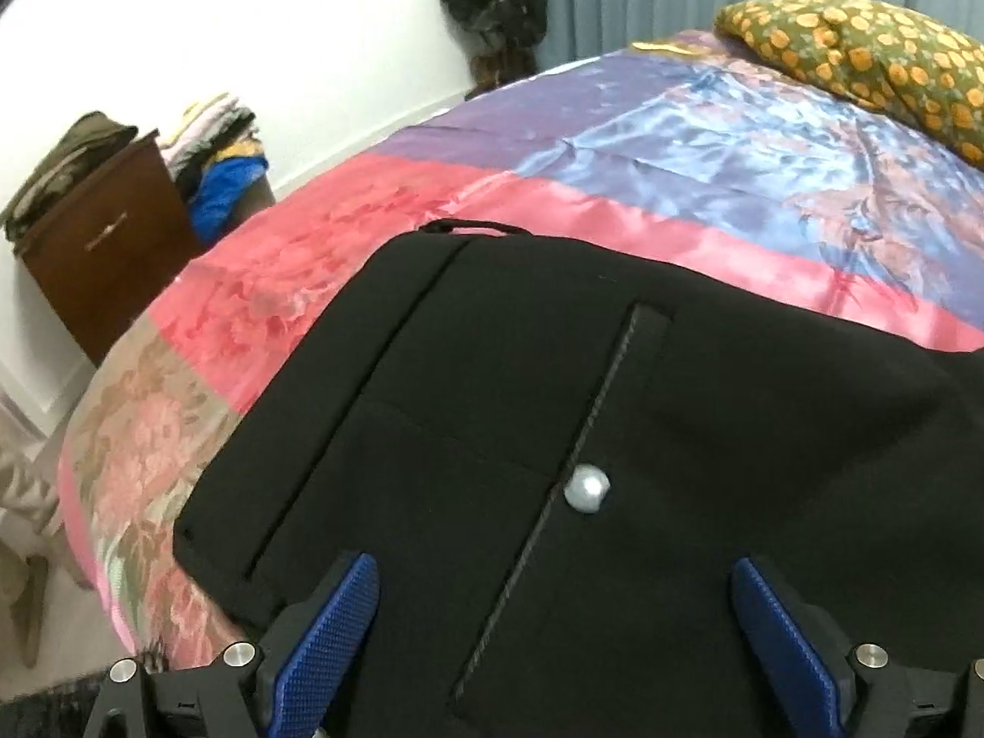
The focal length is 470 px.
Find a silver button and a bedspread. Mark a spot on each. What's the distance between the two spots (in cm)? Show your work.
Silver button: at (586, 492), depth ≈ 10.8 cm
Bedspread: at (709, 156), depth ≈ 31.7 cm
Gap in the image plane ≈ 26.5 cm
Depth gap = 31.7 − 10.8 = 20.9 cm
Straight-line distance = √(gap in the image plane² + depth gap²) = √(26.5² + 20.9²) = 33.7 cm
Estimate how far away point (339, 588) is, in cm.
8.6
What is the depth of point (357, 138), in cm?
158.4
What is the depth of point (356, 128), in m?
1.552
